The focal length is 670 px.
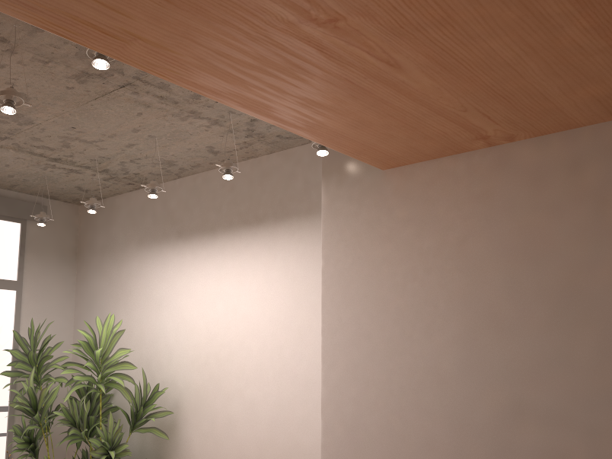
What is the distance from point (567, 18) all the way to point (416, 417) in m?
2.14

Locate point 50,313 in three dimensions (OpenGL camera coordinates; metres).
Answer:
(-2.66, -0.88, -6.94)

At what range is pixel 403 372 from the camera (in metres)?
3.65

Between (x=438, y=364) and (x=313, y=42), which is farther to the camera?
(x=438, y=364)

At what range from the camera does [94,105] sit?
4.62m

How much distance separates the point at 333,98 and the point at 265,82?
12.9 inches

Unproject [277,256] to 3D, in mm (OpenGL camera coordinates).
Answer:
(-229, -221, -5370)

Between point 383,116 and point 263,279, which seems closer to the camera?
point 383,116

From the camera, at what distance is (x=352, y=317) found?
393 cm

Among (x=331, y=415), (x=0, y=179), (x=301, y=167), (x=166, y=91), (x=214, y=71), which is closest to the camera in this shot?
(x=214, y=71)

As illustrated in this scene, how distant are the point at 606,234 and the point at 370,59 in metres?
1.41

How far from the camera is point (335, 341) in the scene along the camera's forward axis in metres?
3.98

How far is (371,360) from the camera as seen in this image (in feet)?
12.4

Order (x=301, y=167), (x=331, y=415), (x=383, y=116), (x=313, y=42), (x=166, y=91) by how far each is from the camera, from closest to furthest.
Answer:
1. (x=313, y=42)
2. (x=383, y=116)
3. (x=331, y=415)
4. (x=166, y=91)
5. (x=301, y=167)

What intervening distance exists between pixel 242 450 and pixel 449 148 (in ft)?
10.0

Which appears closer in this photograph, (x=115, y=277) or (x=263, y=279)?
(x=263, y=279)

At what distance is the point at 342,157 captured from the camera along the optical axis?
4178 millimetres

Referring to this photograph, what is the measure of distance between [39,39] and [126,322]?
342cm

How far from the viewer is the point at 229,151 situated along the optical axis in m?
5.56

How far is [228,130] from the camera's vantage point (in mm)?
4687

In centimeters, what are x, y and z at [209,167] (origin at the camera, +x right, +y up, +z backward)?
(-85, 55, -598)

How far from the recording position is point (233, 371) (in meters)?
5.48

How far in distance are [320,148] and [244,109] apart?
1.06 metres
